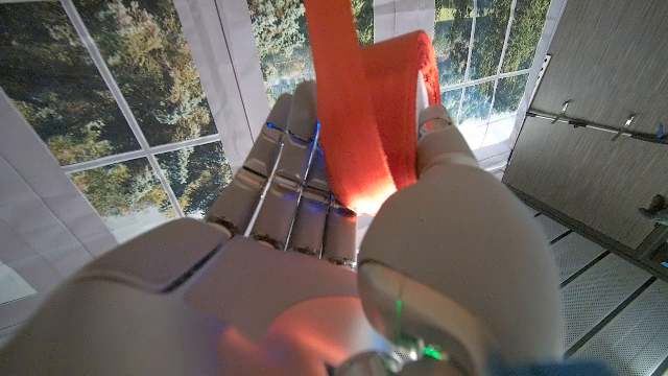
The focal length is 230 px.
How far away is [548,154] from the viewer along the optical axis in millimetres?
1601

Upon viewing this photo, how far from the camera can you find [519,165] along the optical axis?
5.861 ft

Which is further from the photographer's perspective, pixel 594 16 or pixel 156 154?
pixel 594 16

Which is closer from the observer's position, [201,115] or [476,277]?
[476,277]

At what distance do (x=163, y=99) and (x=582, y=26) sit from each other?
2.02m

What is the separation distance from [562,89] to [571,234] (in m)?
0.87

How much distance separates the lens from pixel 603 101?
1.30 m

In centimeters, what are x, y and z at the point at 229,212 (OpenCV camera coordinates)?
(-4.3, 0.6, 9.1)

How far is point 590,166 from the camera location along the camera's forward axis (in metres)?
1.43

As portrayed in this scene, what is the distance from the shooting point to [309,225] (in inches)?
4.14

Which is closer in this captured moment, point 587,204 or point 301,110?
point 301,110

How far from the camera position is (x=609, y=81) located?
1.26m

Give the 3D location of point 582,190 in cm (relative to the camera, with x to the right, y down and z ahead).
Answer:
(156.9, -3.1, 149.0)

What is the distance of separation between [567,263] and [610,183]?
0.50 meters

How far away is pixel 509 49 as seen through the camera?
633mm

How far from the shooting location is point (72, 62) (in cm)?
31.9

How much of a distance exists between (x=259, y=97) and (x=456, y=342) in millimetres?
468
